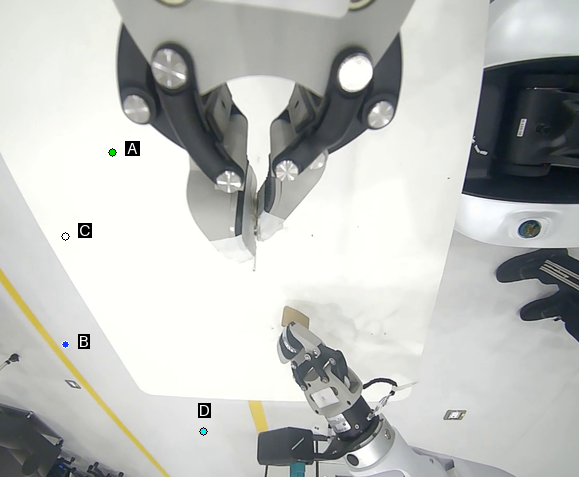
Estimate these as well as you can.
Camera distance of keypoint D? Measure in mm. Roughly 2333 mm.
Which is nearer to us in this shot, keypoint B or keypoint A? Keypoint A.
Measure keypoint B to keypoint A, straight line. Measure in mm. Roughly 2383 mm.
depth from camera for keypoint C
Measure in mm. Roughly 346 mm.
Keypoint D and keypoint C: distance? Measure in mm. Roughly 2808 mm.
